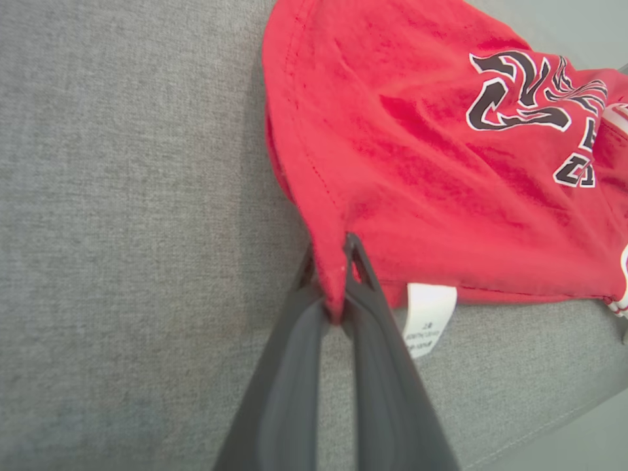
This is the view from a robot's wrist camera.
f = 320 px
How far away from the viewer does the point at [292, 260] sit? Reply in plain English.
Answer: 13.4 cm, roughly.
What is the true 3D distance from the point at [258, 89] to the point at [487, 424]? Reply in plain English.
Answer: approx 21.3 cm
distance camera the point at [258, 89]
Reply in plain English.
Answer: Around 14.8 cm.
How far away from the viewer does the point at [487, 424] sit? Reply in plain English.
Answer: It's 17.2 cm away.
